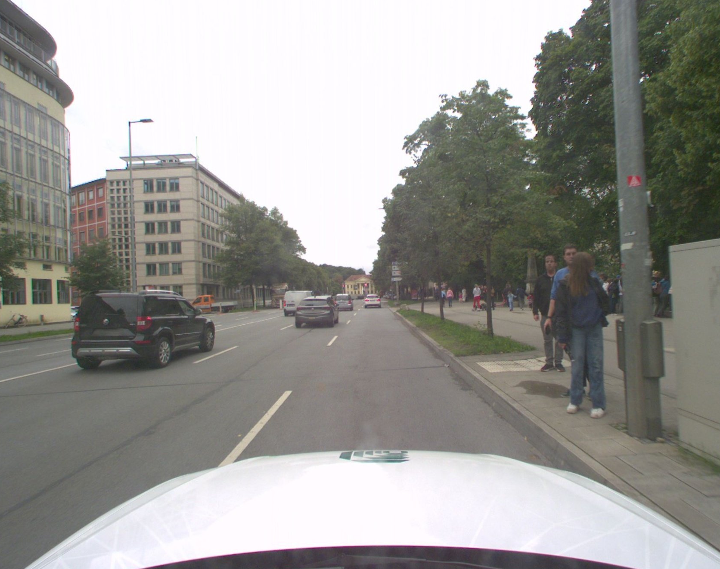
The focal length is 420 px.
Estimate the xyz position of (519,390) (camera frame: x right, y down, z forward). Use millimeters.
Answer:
(2119, 1394, 5471)

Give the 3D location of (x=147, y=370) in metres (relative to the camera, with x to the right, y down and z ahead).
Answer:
(-4.17, 1.67, 8.30)

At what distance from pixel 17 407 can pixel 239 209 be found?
59.1 meters

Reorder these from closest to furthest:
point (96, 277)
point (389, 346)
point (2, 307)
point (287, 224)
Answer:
point (389, 346) → point (96, 277) → point (2, 307) → point (287, 224)

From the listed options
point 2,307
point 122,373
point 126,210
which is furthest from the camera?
point 126,210

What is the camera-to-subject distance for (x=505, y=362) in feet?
24.5

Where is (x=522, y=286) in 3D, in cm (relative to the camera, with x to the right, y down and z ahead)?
(1009, 15, 2565)

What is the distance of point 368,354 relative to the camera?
10.1 metres

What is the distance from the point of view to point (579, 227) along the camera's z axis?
92.5 feet

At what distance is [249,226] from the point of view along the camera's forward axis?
62.8m

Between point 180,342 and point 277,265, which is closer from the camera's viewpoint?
point 180,342

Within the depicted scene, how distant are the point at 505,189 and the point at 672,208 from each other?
429 inches

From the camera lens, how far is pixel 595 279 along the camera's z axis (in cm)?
491

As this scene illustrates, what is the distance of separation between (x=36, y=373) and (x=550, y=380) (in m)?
9.58

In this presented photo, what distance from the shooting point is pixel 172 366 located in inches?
354

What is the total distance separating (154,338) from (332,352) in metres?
4.06

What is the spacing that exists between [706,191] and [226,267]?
187 ft

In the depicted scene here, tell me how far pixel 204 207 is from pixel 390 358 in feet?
204

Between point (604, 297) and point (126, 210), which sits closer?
point (604, 297)

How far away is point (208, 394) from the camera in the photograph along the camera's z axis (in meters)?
6.52

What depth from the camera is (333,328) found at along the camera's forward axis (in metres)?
17.6

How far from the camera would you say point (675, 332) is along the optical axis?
10440 millimetres

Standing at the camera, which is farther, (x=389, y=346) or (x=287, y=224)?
(x=287, y=224)
